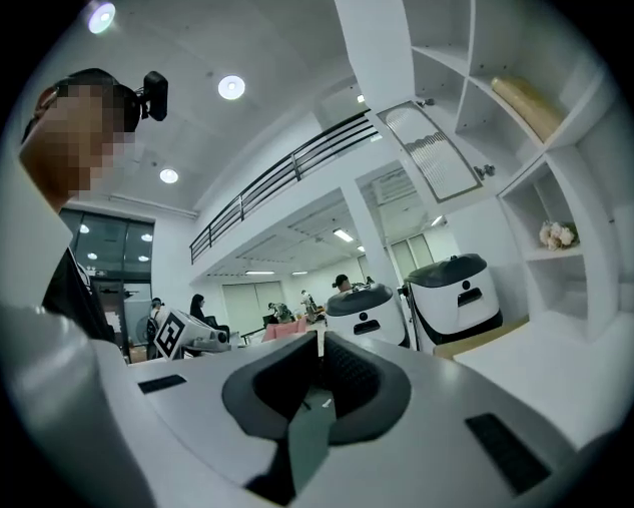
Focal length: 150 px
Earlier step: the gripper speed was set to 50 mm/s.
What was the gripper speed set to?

50 mm/s

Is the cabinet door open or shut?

Open

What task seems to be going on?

A gripper seems to be being used near a white shelf unit, though the exact task isn't clear.

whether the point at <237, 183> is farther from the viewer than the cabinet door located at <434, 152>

yes

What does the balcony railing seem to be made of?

Dark metal

